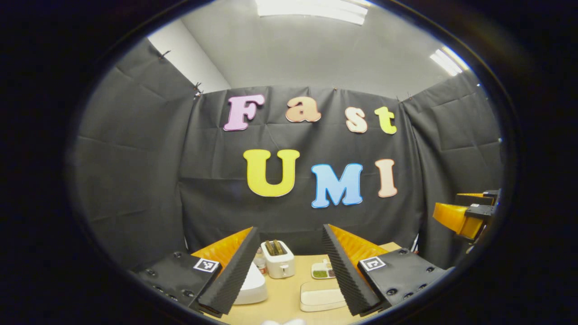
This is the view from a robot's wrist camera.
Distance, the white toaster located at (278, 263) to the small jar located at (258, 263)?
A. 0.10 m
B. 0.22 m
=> A
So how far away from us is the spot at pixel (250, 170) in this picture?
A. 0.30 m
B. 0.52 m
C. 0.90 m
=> C
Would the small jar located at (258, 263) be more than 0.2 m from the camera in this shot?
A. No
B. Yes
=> B
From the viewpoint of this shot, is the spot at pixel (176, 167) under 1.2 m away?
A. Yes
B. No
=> A
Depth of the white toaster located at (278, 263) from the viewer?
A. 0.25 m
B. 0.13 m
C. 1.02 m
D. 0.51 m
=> D
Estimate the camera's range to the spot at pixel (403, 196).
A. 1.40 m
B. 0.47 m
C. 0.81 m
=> C
